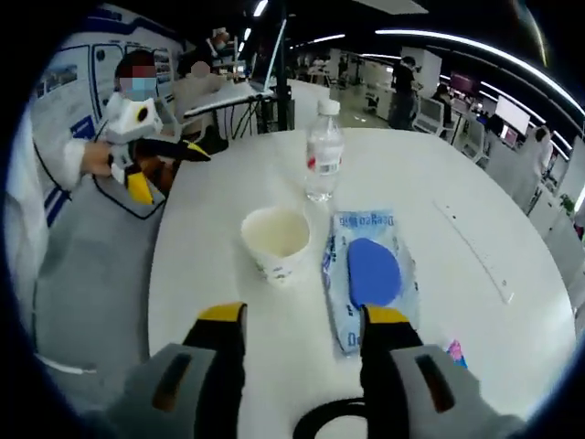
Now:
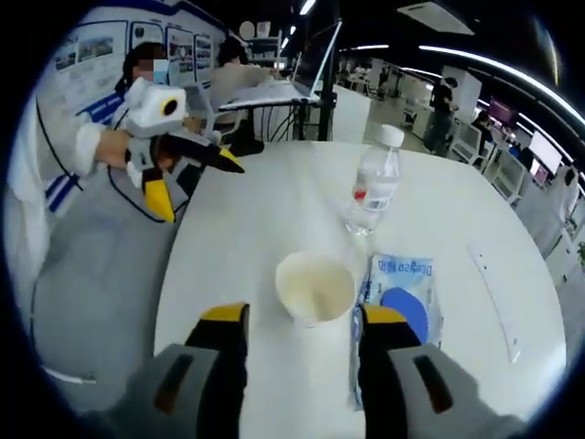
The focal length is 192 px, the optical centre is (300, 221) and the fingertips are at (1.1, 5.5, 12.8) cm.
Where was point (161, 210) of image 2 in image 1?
[142, 196]
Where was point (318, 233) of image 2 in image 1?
[283, 204]
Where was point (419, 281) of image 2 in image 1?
[382, 231]
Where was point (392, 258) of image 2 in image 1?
[352, 213]
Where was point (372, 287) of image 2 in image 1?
[336, 240]
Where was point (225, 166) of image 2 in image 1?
[194, 157]
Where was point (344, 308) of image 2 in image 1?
[302, 244]
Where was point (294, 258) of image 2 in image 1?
[256, 212]
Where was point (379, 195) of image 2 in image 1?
[328, 158]
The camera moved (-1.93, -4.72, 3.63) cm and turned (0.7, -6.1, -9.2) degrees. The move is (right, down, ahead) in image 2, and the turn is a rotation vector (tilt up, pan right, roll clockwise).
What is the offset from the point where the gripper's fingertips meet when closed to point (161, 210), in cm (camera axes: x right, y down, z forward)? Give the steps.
Same point in image 1: (142, 196)
Lens distortion: too large to triangulate
Depth by eye: about 15.3 cm
Right of the camera: about -13.7 cm
Down from the camera: about -1.1 cm
Offset = (right, down, depth) - fingertips = (-13.7, -1.1, 15.3) - (1.1, 5.5, 12.8) = (-14.8, -6.6, 2.5) cm
Between the fingers? no
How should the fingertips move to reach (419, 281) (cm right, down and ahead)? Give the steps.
Same point in image 1: (382, 231)
Lens distortion: too large to triangulate
Depth by eye: about 23.1 cm
Right of the camera: about 17.2 cm
Down from the camera: about 8.6 cm
Offset = (right, down, depth) - fingertips = (17.2, 8.6, 23.1) - (1.1, 5.5, 12.8) = (16.1, 3.1, 10.3) cm
Between the fingers? no
